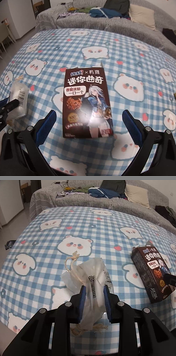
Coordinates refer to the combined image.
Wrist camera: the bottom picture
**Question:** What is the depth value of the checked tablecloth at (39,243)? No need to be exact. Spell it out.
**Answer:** twenty-five centimetres

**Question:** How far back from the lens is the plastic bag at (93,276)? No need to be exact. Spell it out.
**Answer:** twelve centimetres

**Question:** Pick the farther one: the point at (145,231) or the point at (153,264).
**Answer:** the point at (145,231)

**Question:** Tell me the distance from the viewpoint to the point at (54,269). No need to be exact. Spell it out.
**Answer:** twenty centimetres

